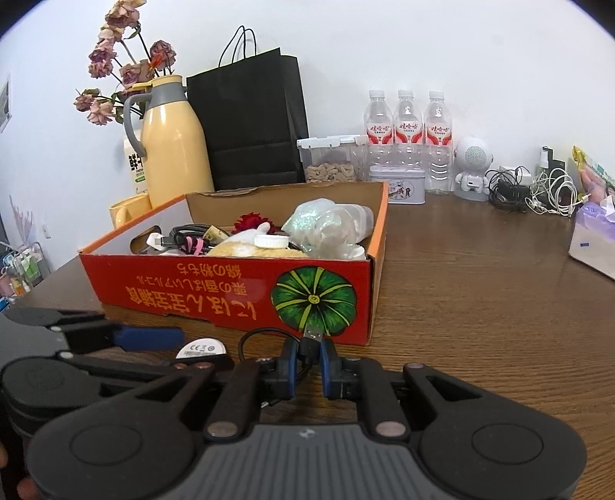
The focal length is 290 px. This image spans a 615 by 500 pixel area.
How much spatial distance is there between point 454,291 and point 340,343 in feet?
0.414

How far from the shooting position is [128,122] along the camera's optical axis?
381 mm

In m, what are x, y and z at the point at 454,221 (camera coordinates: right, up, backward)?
(0.229, 0.088, -0.402)

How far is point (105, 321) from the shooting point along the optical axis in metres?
0.150

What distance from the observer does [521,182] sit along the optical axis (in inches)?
17.59

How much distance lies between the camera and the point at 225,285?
20.2 cm

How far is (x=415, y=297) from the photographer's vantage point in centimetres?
24.5

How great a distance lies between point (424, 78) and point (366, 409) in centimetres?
64.8

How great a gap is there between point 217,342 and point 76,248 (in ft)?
4.704

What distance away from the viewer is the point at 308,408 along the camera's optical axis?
0.159 meters

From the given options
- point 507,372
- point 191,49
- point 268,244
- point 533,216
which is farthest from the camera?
point 191,49

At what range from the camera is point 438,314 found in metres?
0.219

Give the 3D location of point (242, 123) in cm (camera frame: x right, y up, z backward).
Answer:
(-13.7, 32.0, -52.0)

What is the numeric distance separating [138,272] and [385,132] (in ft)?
1.668

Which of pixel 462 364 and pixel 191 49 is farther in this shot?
pixel 191 49

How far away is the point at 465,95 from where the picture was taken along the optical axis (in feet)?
1.487

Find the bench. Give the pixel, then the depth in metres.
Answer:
(481,308), 0.217 metres

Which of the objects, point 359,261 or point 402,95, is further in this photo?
point 402,95
